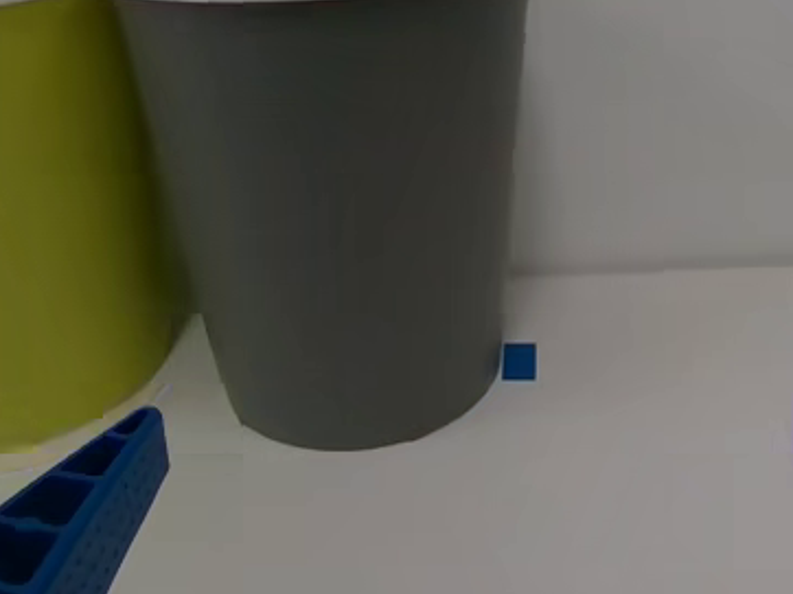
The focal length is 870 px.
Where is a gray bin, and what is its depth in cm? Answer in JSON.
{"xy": [358, 193], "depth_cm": 36.9}
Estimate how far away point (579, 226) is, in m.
0.582
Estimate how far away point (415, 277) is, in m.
0.398
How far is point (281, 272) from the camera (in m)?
0.386
